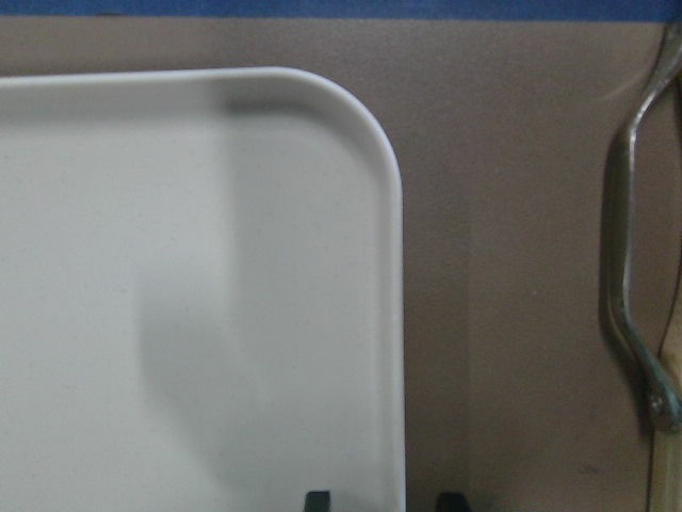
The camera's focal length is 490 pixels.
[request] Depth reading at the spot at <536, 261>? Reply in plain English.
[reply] The spot at <536, 261> is at a depth of 14.5 cm.
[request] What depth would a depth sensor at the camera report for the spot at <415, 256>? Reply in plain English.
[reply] The distance between the lens and the spot at <415, 256> is 14.6 cm.
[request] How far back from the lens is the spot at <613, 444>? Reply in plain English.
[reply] The camera's distance to the spot at <613, 444> comes out to 14.9 cm.
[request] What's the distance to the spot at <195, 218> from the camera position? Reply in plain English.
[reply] From where the picture was taken, the spot at <195, 218> is about 14.7 cm away.
